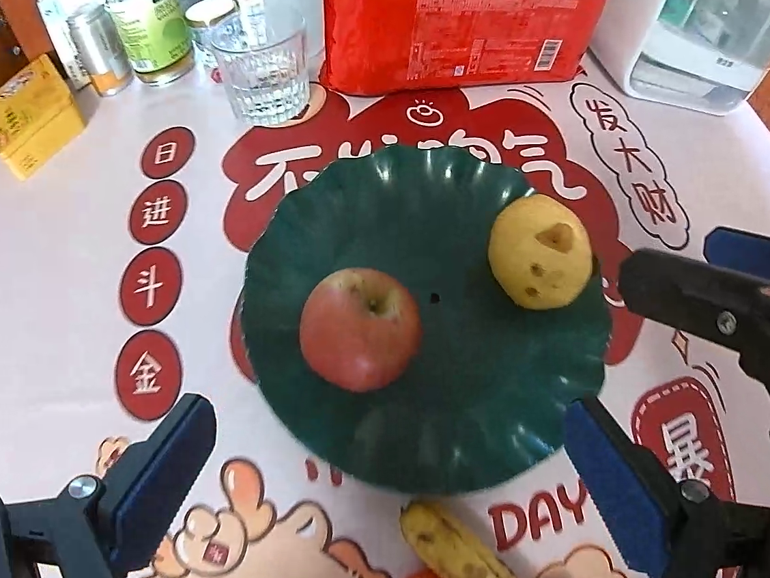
For an arm entering from the left edge of the camera's view, which of the white appliance at pixel (665, 35) or the banana at pixel (468, 565) is first in line? the banana
Which way does the large yellow fruit at pixel (540, 247) slide in the picture if it's pulled toward the red apple at pixel (358, 322), left or right? left
After a horizontal flip of the picture, which one should I tell a viewer is the leftmost, the red package at pixel (411, 19) or the large yellow fruit at pixel (540, 247)? the large yellow fruit
Would the red apple at pixel (358, 322) need a longer hook than the white appliance at pixel (665, 35) to pull it in to the camera? no
If the white appliance at pixel (665, 35) were stacked directly on top of the banana at pixel (468, 565), which way would the white appliance at pixel (665, 35) have to shift sideways in the image: left or right? left
